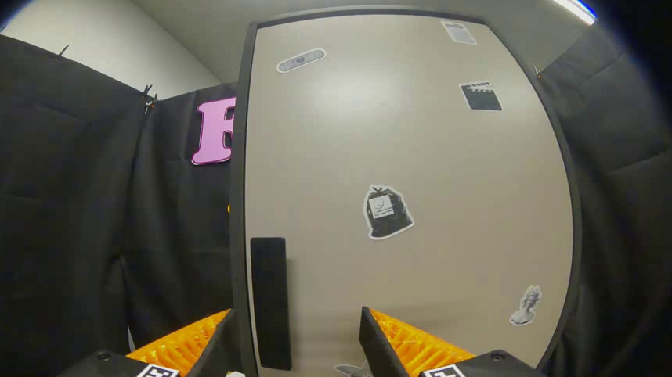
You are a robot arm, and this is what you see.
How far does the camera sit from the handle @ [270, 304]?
20 centimetres
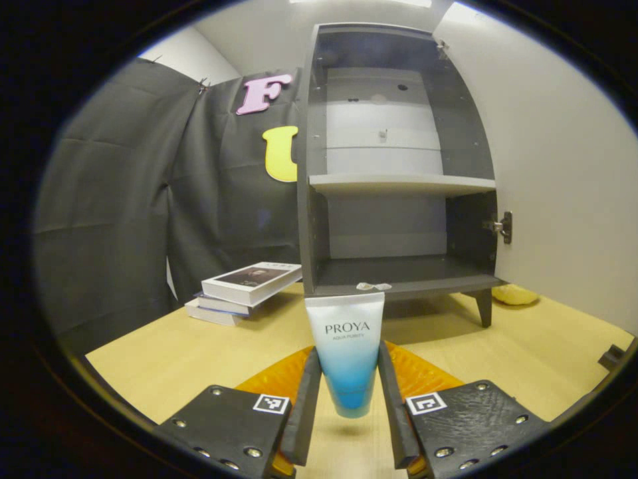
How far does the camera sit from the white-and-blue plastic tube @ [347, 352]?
13 centimetres
